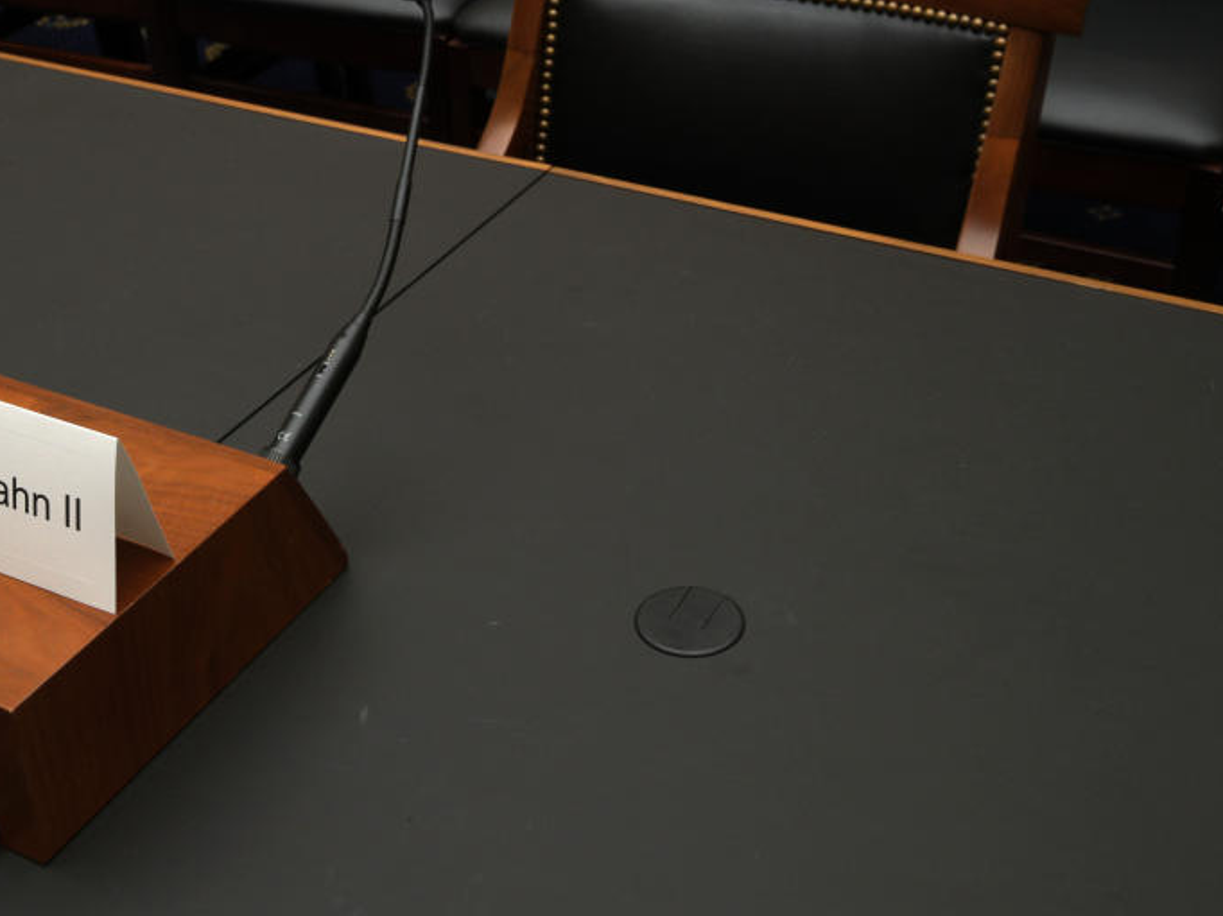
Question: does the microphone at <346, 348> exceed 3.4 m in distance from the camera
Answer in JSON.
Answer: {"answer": false}

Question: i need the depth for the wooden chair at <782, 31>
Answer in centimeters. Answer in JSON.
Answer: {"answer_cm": 210.7}

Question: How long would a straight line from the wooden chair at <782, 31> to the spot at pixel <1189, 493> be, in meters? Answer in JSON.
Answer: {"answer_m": 0.610}

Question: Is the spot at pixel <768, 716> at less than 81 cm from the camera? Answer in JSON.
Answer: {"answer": false}

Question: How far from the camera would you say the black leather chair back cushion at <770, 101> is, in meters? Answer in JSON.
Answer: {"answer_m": 2.120}

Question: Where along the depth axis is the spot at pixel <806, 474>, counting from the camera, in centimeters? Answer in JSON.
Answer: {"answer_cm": 167.4}

